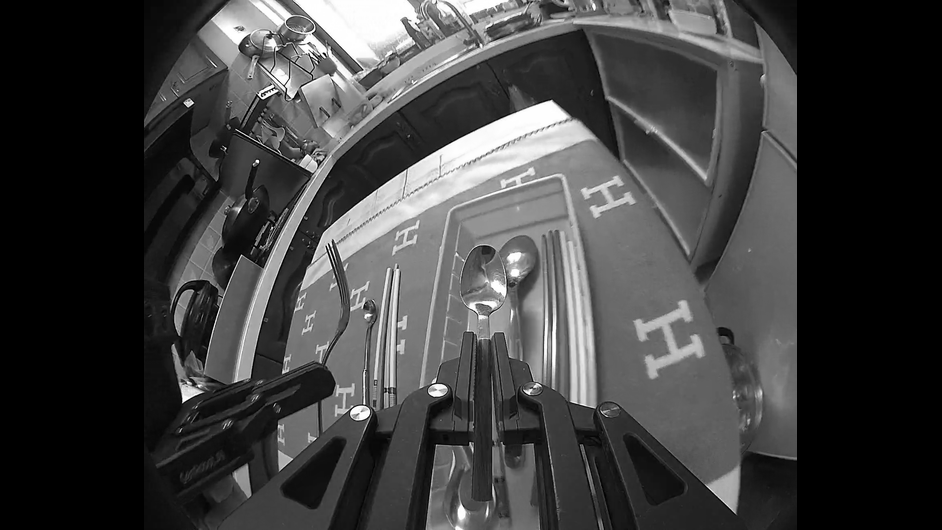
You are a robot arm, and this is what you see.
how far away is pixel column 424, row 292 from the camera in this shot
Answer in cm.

29.4 centimetres

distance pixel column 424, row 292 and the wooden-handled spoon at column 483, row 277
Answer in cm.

15.3 centimetres

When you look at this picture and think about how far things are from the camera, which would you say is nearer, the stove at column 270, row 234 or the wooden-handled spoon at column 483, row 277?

The wooden-handled spoon

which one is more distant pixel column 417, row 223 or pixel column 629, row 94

Pixel column 629, row 94

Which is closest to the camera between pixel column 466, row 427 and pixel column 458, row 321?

Pixel column 466, row 427

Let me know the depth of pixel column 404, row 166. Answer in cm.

103.5 centimetres

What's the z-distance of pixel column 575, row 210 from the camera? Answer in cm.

24.5 centimetres

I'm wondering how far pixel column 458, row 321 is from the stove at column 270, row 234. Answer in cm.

99.9 centimetres

